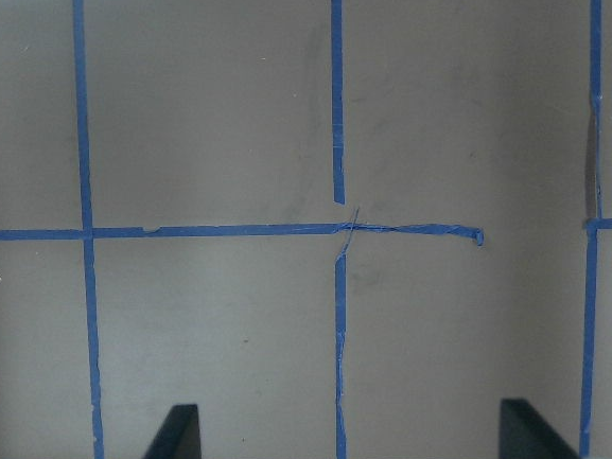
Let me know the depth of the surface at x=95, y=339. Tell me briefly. It's roughly 19.1 inches from the lens.
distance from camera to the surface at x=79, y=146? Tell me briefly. Its depth is about 18.7 inches.
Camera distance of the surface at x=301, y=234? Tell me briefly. Around 18.6 inches.
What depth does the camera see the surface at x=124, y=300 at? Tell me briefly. 19.0 inches from the camera.
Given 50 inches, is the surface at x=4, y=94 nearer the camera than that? yes
